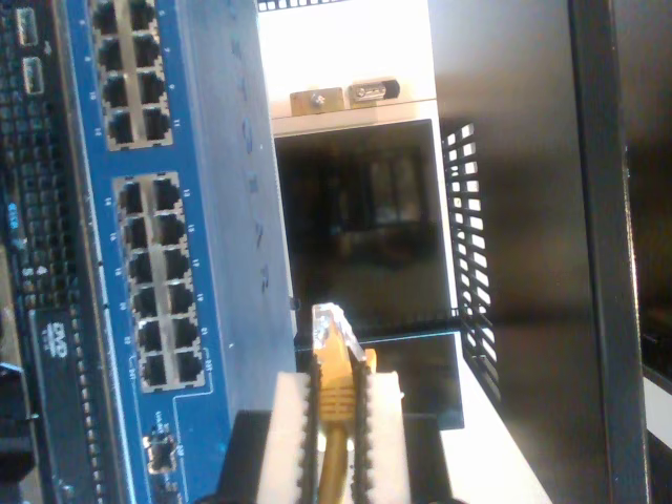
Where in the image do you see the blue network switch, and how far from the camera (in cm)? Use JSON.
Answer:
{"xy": [222, 210], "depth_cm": 28.5}

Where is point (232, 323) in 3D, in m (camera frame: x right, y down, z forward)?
(-0.049, 0.033, 0.284)

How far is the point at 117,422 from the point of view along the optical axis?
25.8 centimetres

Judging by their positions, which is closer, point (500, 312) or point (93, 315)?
point (93, 315)

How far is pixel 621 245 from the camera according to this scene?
27.3 cm

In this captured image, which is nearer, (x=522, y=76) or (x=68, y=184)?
(x=68, y=184)

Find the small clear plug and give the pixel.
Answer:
[331,320]

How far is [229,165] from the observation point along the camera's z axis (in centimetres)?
31.5

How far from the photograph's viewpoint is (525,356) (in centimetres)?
40.4

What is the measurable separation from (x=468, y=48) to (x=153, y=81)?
0.309m

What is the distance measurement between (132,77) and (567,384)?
248 mm

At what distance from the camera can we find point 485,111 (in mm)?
454

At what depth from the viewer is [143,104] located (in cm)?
25.2

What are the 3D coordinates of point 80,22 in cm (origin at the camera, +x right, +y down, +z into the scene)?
(-10.1, -8.7, 24.7)

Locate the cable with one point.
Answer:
(334,415)

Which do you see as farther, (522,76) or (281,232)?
(281,232)

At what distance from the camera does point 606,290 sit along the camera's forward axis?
0.274 meters

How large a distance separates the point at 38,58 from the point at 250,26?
20.4cm

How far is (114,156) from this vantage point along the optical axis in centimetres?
25.4

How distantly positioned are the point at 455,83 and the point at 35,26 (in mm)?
392
